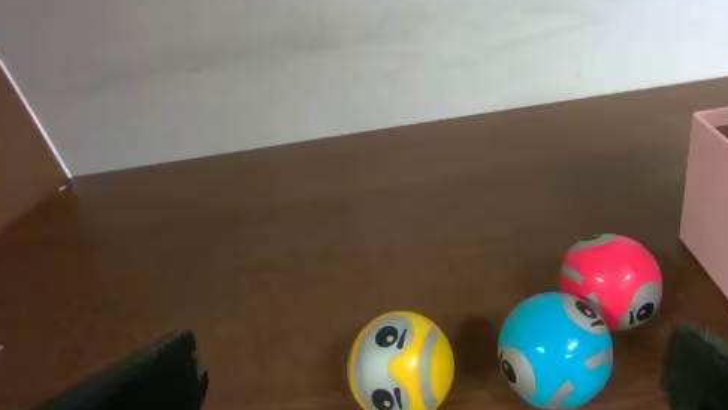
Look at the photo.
**How much jaw opening does the blue ball require?
Options: 5.6 cm | 2.0 cm | 3.3 cm | 1.2 cm**
5.6 cm

**What's the depth of the blue ball in this frame?
Options: 23.3 cm | 38.2 cm**
23.3 cm

